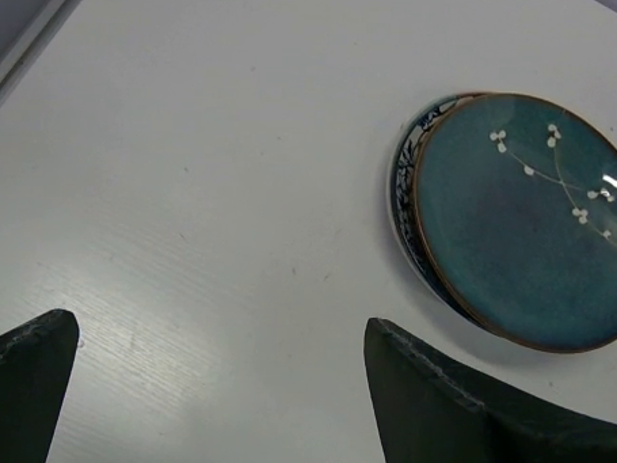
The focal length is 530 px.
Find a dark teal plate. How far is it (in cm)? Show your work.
Position in the image: (534, 221)
Endpoints: (473, 100), (596, 347)
Apparent size = √((596 − 473)² + (347 − 100)²) = 276 px
True size ≈ 21.2 cm
Distance = focal length × true size / apparent size = 530 × 21.2 / 276 = 40.7 cm
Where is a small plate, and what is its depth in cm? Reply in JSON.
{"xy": [399, 183], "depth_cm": 41.6}
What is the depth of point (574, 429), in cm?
7.2
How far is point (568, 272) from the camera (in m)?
0.422
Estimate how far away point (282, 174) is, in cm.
43.9
